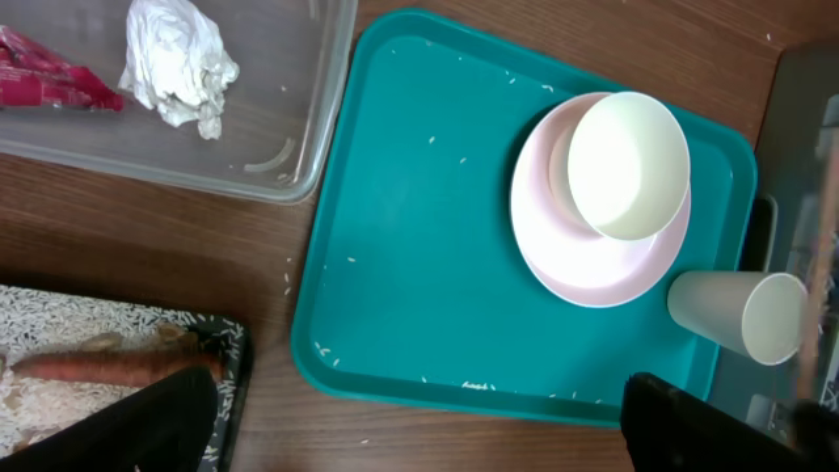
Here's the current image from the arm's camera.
Prompt: Should an alarm that triggers when the white tissue located at (181,70) is right of the gripper in the camera view stay silent?
Response: yes

Prompt: Suppose the picture is rotated 270 degrees counterclockwise. Is the bowl located at (627,150) then in the top or bottom half?
Response: bottom

Prompt: Which direction, right or left, must x grow across the image so that the red wrapper located at (42,83) gets a smaller x than the white tissue located at (181,70)?
Response: right

Prompt: If you covered the right half of this photo with your hand, would most of the cup located at (738,307) still be visible?
Response: no

Prompt: If the red wrapper located at (42,83) is to end up where the cup located at (738,307) is now, must it go left or right in the camera view?
Response: right

